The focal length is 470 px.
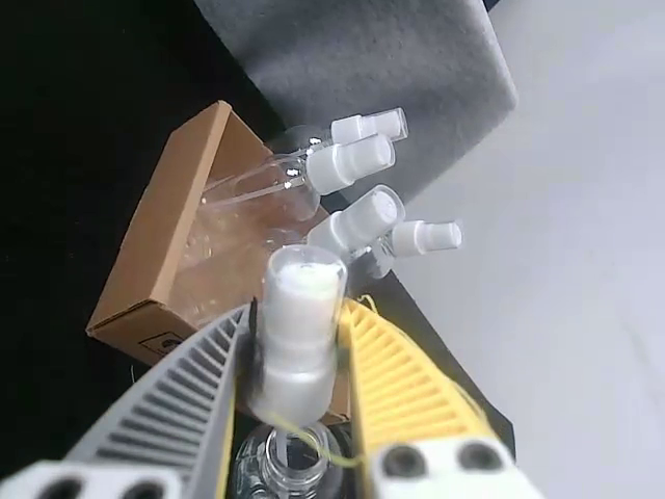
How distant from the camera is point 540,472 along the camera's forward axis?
76.5cm

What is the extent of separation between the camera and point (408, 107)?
401 mm

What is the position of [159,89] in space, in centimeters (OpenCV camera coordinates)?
(-11.5, -11.0, 33.6)

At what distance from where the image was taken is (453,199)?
138.1 centimetres

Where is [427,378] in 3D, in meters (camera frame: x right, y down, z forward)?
(0.022, 0.028, 0.097)

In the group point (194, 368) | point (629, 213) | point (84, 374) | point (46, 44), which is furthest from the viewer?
point (629, 213)

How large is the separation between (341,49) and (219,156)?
138 millimetres

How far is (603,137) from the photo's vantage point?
3.806ft

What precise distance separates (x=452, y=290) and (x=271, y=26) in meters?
0.894

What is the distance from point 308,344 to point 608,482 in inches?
31.18

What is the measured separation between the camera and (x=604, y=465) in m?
0.715

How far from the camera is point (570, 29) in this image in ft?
4.800

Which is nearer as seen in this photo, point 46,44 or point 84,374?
point 84,374

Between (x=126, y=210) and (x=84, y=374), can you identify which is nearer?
(x=84, y=374)

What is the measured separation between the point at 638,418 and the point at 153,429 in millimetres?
861

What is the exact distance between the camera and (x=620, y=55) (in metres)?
1.299

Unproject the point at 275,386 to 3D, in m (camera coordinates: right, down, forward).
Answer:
(-0.011, 0.036, 0.121)

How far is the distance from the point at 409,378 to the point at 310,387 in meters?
0.033

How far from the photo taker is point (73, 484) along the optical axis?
67 mm

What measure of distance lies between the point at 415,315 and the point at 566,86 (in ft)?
3.660

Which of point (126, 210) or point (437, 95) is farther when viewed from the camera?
point (437, 95)

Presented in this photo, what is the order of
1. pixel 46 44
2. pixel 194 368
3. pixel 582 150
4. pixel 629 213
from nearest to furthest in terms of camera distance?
pixel 194 368 → pixel 46 44 → pixel 629 213 → pixel 582 150

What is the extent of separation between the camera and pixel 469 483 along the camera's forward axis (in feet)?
0.235
